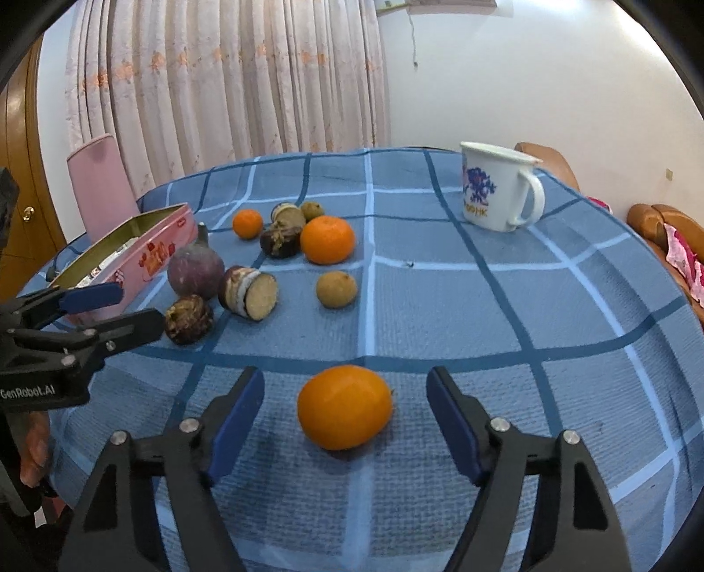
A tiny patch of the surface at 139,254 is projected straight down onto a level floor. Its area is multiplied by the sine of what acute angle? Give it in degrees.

5

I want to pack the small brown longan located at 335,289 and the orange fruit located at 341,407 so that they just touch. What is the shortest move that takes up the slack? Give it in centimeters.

7.2

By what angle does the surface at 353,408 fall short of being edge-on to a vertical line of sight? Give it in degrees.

61

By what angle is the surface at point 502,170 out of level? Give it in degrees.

86

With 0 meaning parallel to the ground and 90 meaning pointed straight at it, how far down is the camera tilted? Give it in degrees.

36

